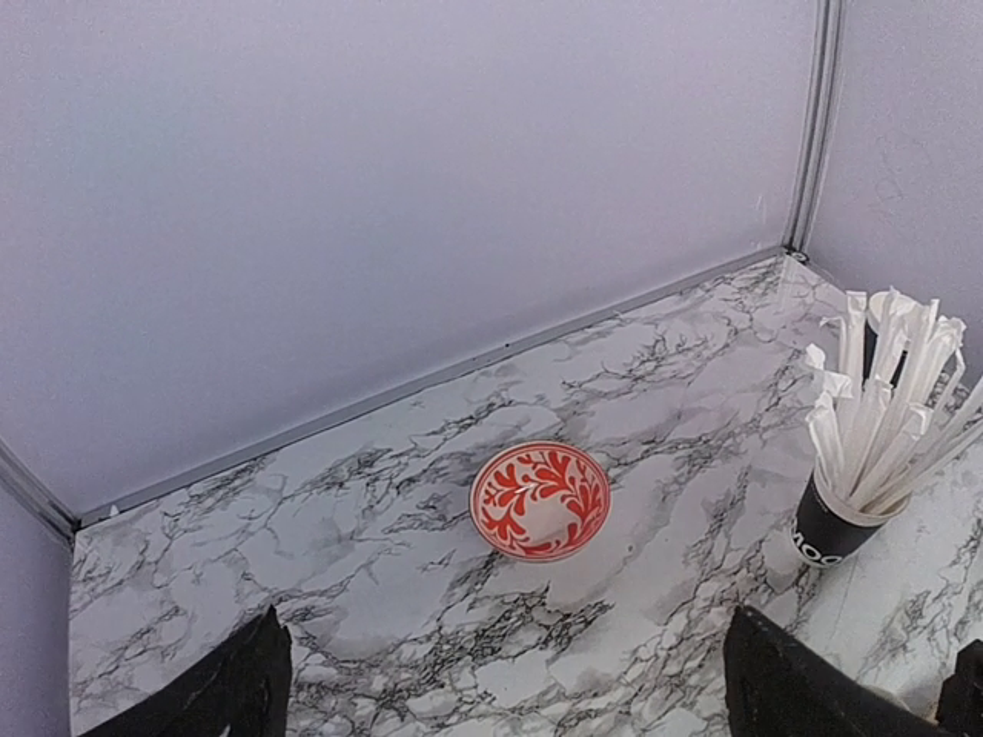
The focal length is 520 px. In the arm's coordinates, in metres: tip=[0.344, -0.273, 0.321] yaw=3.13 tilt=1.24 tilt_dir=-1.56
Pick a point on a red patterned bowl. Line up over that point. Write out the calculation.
Red patterned bowl: at (541, 495)
Spot straight below the gripper: below the image
Error right in the image ≈ 0.008 m
Error up in the image ≈ 0.232 m
Image right, in the arm's axes = (cos(yaw), sin(yaw)) = (cos(3.13), sin(3.13)) = (-1.000, 0.012)
Image up, in the arm's axes = (-sin(yaw), cos(yaw)) = (-0.012, -1.000)
Move = error right × image right + error up × image up = 0.008 × (-1.000, 0.012) + 0.232 × (-0.012, -1.000) = (-0.011, -0.232) m
Target = tip + move = (0.344, -0.273) + (-0.011, -0.232) = (0.333, -0.505) m
Length of the move = √((-0.011)² + (-0.232)²) = 0.232 m
Lined up to begin with (within 0.02 m)? 0.232 ≥ 0.02, so no
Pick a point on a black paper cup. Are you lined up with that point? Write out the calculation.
Black paper cup: at (831, 528)
Spot straight below the gripper: below the image
Error right in the image ≈ 0.235 m
Error up in the image ≈ 0.132 m
Image right, in the arm's axes = (cos(yaw), sin(yaw)) = (cos(3.13), sin(3.13)) = (-1.000, 0.012)
Image up, in the arm's axes = (-sin(yaw), cos(yaw)) = (-0.012, -1.000)
Move = error right × image right + error up × image up = 0.235 × (-1.000, 0.012) + 0.132 × (-0.012, -1.000) = (-0.237, -0.129) m
Target = tip + move = (0.344, -0.273) + (-0.237, -0.129) = (0.107, -0.402) m
Length of the move = √((-0.237)² + (-0.129)²) = 0.270 m
Lined up (within 0.02 m)? 0.270 ≥ 0.02, so no
